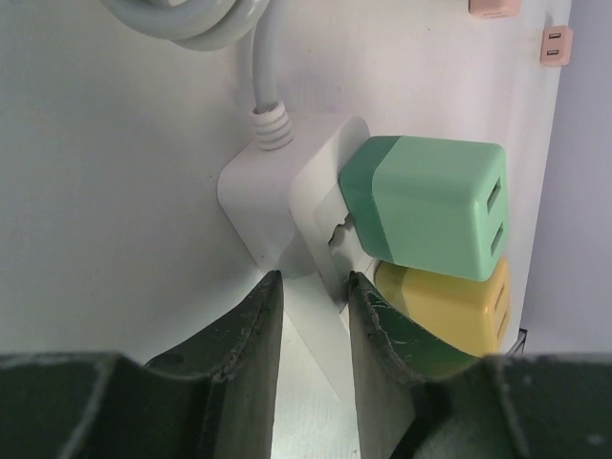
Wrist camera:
Is a right pan the correct fix for the green adapter being off-centre?
Answer: yes
Suppose the green adapter stays put and the short white power strip is blown away from it. Would the short white power strip drift to the right in the photo?
Answer: no
